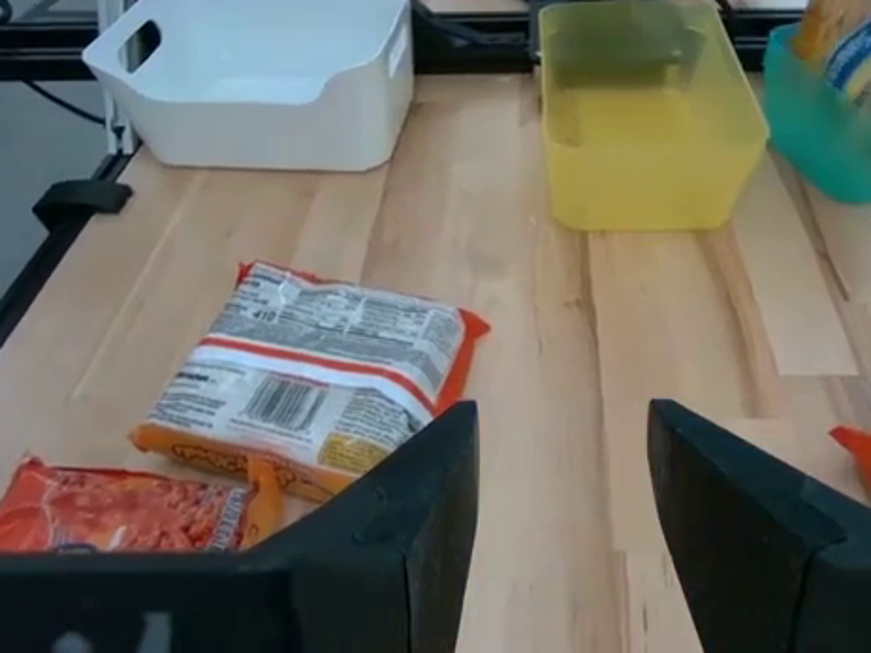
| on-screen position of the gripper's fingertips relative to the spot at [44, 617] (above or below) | Above |
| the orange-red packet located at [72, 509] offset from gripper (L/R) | Left 0.180m |
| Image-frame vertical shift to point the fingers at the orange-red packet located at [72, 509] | Down |
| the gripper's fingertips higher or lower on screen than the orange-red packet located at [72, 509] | Higher |
